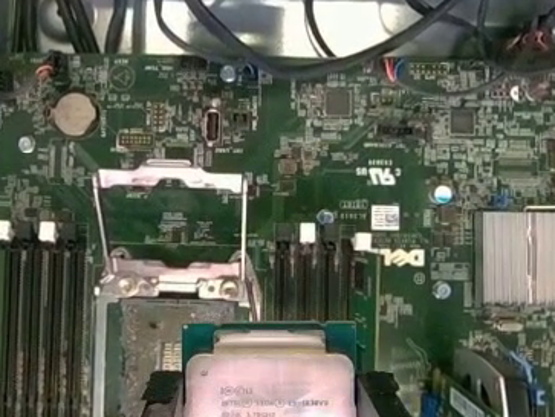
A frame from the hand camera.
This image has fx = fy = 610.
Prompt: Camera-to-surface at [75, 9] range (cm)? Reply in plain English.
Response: 29 cm from the camera.

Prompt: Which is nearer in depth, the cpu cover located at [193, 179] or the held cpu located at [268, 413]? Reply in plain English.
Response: That would be the held cpu.

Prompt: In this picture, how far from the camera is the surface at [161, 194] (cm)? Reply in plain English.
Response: I'd say 28 cm.

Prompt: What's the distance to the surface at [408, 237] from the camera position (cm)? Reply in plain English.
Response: About 29 cm from the camera.

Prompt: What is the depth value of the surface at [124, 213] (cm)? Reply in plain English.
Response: About 28 cm from the camera.

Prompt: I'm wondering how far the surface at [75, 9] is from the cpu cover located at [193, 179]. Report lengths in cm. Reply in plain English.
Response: 12 cm

